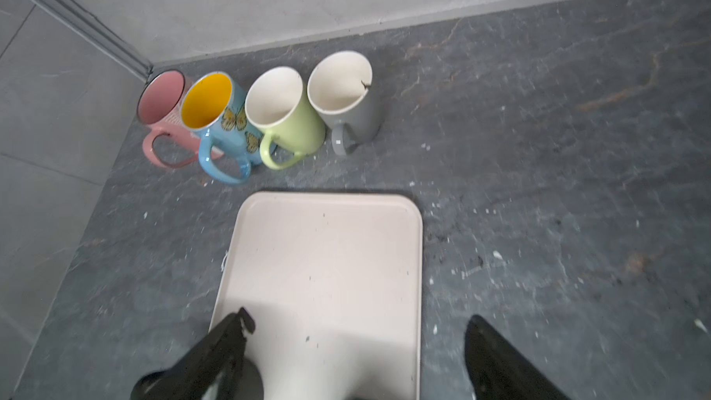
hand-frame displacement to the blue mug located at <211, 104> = 205 mm left, 1 mm up and 329 mm forward.
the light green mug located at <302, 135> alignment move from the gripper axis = 66 mm left and 26 mm down.
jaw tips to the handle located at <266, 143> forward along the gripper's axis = 243 mm.
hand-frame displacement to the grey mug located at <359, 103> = 9 mm right, 24 mm up and 232 mm forward.
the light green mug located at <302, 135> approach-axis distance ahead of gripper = 276 mm.
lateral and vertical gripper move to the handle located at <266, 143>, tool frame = 105 mm left and 24 mm down.
